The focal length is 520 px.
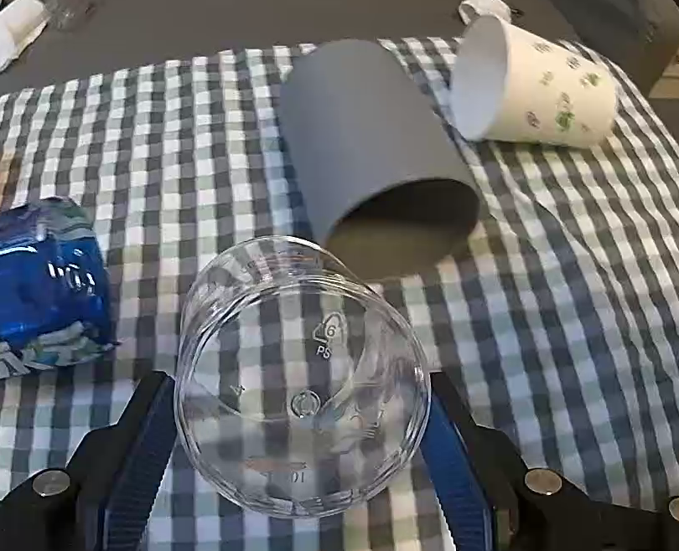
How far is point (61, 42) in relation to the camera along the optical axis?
67.0 cm

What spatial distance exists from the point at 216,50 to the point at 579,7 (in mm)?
602

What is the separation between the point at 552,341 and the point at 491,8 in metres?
0.641

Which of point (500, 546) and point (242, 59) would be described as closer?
point (500, 546)

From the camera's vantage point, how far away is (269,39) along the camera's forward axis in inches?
26.32

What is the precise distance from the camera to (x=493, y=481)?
0.079 meters

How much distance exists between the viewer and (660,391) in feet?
0.690

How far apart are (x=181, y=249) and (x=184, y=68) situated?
145mm

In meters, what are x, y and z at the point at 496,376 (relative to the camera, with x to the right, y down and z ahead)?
(0.068, 0.044, 0.214)

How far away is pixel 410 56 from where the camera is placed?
12.70 inches

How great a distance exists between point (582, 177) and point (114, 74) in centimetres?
31.1

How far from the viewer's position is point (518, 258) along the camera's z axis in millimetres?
246

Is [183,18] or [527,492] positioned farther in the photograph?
[183,18]

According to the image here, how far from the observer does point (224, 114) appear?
292 millimetres

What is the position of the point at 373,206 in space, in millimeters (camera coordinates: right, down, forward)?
(17, -33, 248)

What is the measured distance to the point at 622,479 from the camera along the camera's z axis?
0.187 metres

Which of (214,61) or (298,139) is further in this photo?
(214,61)
